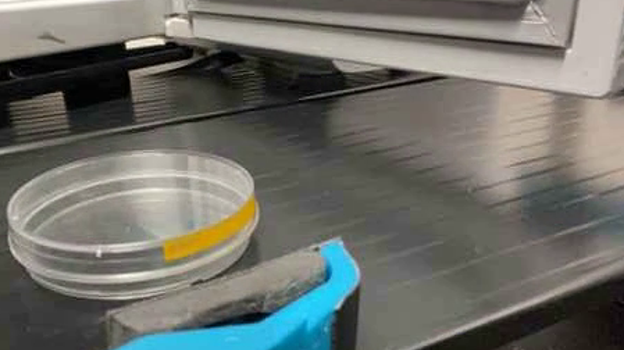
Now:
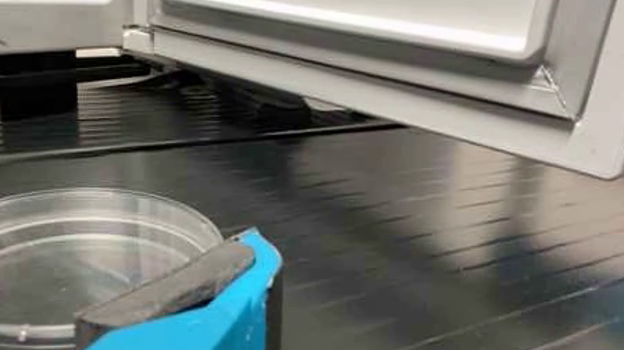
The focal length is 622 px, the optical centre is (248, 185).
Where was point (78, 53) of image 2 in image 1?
[128, 44]
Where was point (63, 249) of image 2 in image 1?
[127, 201]
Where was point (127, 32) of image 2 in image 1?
[168, 21]
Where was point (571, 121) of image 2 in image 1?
[562, 48]
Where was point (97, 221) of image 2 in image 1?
[154, 177]
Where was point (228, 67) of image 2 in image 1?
[260, 40]
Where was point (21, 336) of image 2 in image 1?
[98, 253]
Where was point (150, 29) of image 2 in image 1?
[189, 16]
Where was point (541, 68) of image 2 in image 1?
[530, 4]
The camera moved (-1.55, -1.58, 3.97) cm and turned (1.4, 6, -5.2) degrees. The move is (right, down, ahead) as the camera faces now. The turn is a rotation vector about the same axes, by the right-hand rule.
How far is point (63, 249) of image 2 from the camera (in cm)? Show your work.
Match in image 1: (127, 201)
Lens distortion: small
With the camera's turn undone = (127, 201) rotated by (-1.4, -6, 5.2) degrees = (56, 202)
Parallax in y = 202 − 249 = -47 px
Pixels from centre = 202 − 185 = 17 px
Depth = (focal length × move down − pixels from centre × move ahead) / parallax = (622 × (-1.58) − 17 × 3.97) / (-47) = (-982.76 − 67.49) / (-47) = -1050.25 / (-47) = 22.3 cm
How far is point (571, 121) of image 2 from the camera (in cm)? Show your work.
Match in image 1: (562, 48)
Lens distortion: small
With the camera's turn undone = (562, 48) rotated by (-1.4, -6, 5.2) degrees = (493, 94)
Parallax in x = 493 − 571 = -78 px
Pixels from centre = 493 − 248 = 245 px
Depth = (focal length × move right − pixels from centre × move ahead) / parallax = (622 × (-1.55) − 245 × 3.97) / (-78) = (-964.1 − 972.65) / (-78) = -1936.75 / (-78) = 24.8 cm
